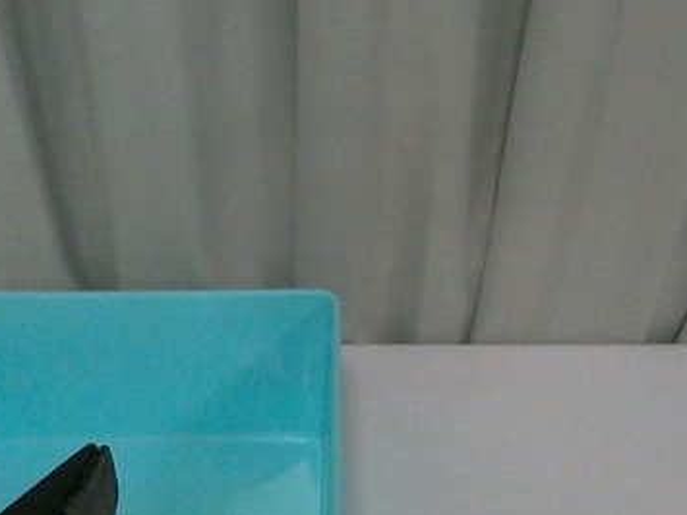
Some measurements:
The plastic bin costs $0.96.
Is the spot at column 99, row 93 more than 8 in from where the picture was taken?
Yes
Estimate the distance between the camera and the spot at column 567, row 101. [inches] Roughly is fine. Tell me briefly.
Somewhere near 18 in.
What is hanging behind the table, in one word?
Curtain
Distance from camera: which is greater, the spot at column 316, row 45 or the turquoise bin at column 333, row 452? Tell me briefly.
It would be the spot at column 316, row 45.
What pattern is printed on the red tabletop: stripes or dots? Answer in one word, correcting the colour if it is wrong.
White
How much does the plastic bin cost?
$0.96
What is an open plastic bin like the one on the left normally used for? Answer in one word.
Storage
